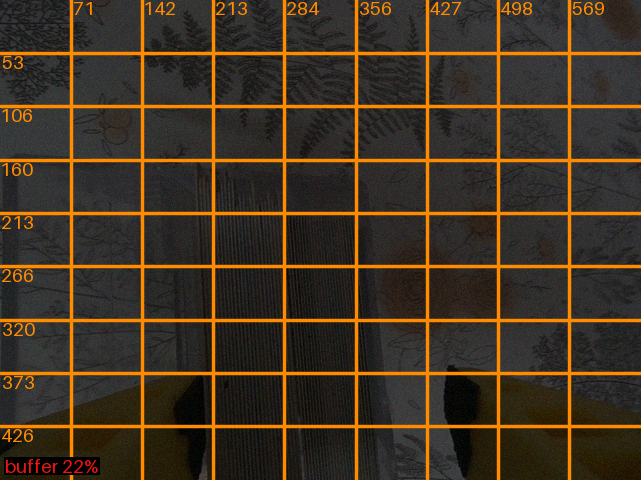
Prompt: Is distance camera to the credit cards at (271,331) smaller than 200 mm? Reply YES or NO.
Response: YES

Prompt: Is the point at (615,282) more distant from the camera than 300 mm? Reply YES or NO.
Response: NO

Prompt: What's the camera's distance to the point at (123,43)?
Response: Depth: 162 mm.

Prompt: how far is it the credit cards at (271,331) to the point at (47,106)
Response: Roughly 128 mm.

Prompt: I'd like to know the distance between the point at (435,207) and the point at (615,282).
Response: Estimated: 135 mm.

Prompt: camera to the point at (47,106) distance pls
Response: Roughly 149 mm from the viewpoint.

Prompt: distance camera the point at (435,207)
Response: Approximately 202 mm.

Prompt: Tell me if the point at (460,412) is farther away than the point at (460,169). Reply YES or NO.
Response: NO

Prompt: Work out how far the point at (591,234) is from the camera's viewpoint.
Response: The camera is 237 mm from the point at (591,234).

